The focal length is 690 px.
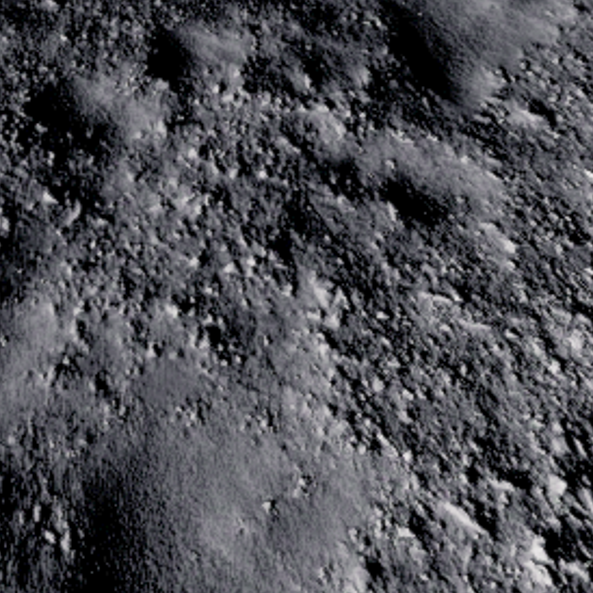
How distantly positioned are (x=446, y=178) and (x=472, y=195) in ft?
0.63

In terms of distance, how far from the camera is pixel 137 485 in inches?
143

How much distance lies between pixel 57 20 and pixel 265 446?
4139mm

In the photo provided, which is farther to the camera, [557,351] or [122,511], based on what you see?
[557,351]

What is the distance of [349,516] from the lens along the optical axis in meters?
3.53

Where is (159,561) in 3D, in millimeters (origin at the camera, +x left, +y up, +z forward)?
(664, -1190, 3475)

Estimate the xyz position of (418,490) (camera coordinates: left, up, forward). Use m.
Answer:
(-0.53, -0.84, 3.58)

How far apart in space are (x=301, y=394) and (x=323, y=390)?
11 cm

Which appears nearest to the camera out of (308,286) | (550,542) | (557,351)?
(550,542)

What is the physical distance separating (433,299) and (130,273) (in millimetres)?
1780

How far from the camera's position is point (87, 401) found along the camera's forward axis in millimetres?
3872

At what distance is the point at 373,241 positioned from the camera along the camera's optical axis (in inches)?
168

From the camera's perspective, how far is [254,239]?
4.32 meters

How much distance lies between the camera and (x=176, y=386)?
3886mm

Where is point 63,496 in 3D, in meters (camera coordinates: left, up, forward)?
(1.19, -0.98, 3.63)

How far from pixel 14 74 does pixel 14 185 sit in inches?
48.6

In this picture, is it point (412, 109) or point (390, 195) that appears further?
point (412, 109)

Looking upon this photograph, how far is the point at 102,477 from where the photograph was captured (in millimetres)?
3672

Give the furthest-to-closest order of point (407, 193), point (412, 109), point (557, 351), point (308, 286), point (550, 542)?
point (412, 109), point (407, 193), point (308, 286), point (557, 351), point (550, 542)

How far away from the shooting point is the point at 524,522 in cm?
349

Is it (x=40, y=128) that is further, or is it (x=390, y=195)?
(x=40, y=128)

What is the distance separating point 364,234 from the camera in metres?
4.29

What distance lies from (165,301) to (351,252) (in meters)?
1.14
